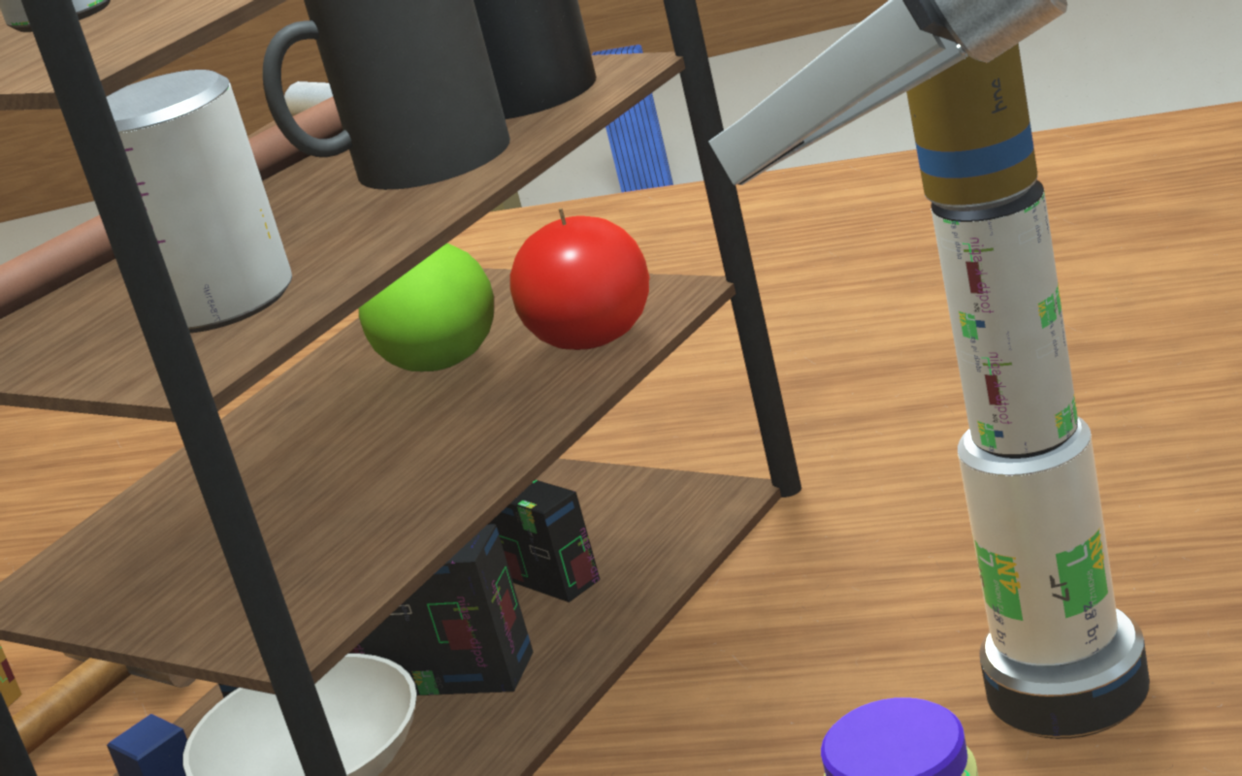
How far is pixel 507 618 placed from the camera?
46.29 inches

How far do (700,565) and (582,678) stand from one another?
0.125 m

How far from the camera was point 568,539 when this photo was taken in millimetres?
1241

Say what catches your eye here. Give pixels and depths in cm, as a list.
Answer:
- cube (149,749): 115.0 cm

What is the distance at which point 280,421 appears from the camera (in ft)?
4.025

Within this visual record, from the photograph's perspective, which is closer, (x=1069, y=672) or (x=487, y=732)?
(x=1069, y=672)

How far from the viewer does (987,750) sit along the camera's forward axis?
104.0 centimetres

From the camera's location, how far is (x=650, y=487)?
1.362 m

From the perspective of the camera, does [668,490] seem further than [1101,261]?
No

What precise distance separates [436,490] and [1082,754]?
367 millimetres

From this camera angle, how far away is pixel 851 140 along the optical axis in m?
3.963

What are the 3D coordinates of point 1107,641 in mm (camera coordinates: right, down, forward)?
(250, 130, 1031)

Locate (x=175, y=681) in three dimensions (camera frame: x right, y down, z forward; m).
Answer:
(-0.282, 0.186, 1.272)

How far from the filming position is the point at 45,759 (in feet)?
4.074

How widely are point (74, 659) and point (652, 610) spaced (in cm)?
40.5

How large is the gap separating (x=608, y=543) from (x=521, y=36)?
34.7cm

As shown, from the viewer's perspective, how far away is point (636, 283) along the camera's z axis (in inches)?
46.75

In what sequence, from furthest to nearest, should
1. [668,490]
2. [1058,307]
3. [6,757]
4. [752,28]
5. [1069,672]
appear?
[752,28]
[668,490]
[6,757]
[1069,672]
[1058,307]
